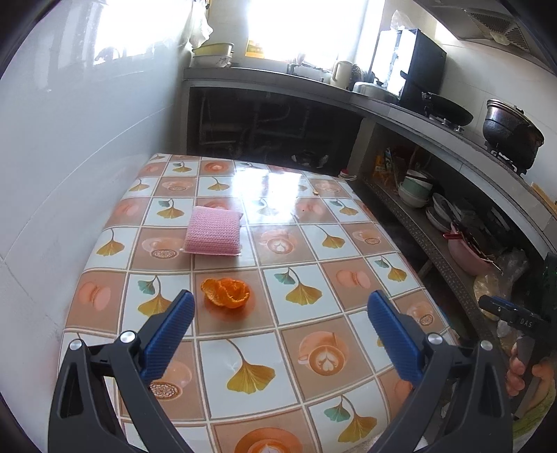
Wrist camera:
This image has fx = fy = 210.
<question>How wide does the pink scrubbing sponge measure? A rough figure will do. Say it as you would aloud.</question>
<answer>Eight centimetres.</answer>
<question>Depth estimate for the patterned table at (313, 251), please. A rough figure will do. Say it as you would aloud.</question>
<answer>Thirty-seven centimetres.</answer>
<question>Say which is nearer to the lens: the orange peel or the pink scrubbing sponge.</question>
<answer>The orange peel.</answer>
